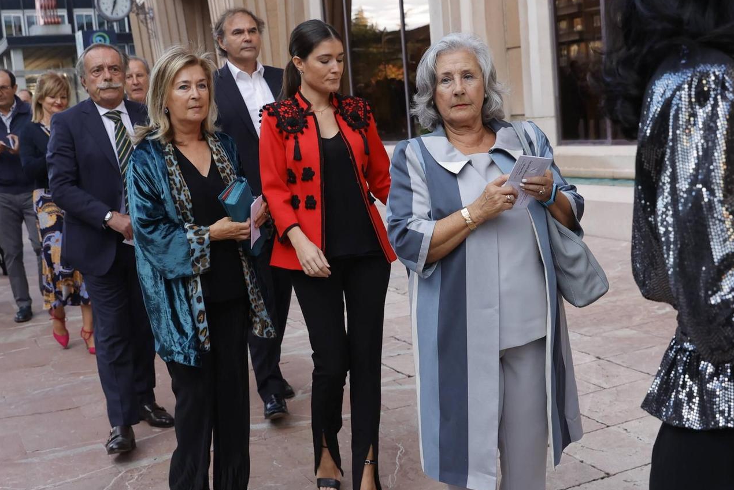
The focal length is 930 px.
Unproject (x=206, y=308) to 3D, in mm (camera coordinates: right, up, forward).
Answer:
(-661, -262, 3894)

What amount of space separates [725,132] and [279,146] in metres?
2.82

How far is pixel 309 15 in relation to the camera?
1608 centimetres

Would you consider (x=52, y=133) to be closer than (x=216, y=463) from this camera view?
No

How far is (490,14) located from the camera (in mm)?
10853

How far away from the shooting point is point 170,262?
3.77 metres

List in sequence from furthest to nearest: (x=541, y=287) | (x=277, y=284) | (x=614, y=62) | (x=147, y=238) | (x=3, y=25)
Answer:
(x=3, y=25), (x=277, y=284), (x=147, y=238), (x=541, y=287), (x=614, y=62)

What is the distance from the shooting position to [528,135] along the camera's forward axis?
3.23 metres

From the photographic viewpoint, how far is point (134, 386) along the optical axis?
507cm

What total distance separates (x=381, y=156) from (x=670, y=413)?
9.17ft

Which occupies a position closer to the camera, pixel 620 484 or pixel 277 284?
pixel 620 484

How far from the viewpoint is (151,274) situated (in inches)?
150

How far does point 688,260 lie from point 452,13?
1035cm

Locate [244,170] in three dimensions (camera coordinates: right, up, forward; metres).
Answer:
(-0.66, 0.40, 5.10)

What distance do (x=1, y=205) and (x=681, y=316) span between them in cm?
810

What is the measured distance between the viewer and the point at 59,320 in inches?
297

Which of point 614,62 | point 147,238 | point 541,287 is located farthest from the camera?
point 147,238

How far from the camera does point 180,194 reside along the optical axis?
3882mm

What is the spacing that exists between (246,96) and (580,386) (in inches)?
98.3

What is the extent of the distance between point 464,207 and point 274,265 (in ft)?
4.45

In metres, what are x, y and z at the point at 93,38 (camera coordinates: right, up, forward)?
(-5.52, 4.18, 19.24)

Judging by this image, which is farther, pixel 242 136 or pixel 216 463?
pixel 242 136

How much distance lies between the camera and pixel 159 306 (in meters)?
3.80
